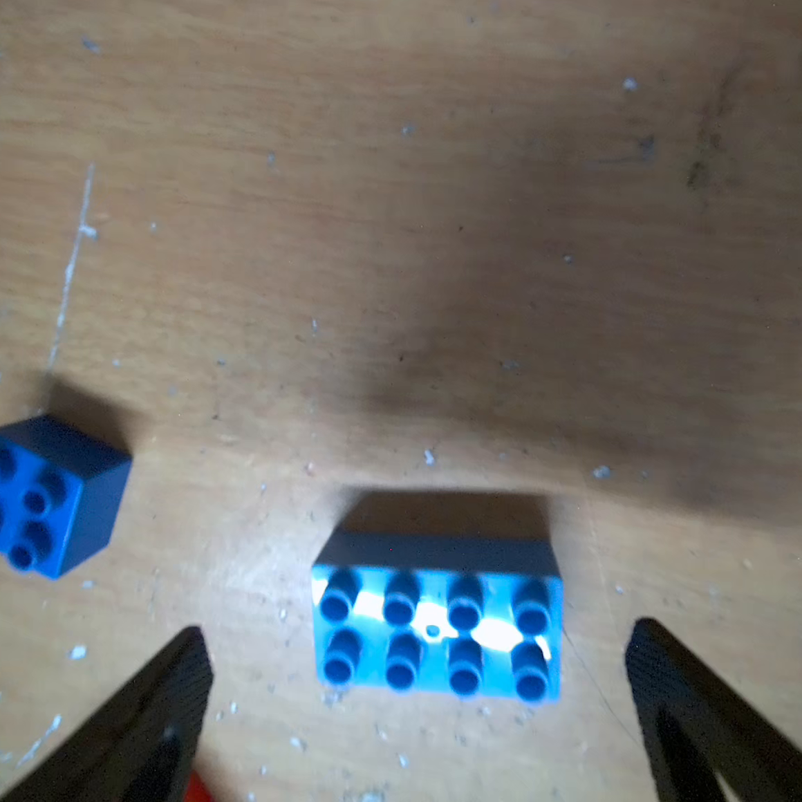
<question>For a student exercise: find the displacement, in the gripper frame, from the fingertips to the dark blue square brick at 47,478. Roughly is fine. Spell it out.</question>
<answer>Left: ninety-eight millimetres, up: eleven millimetres and forward: thirty-eight millimetres.</answer>
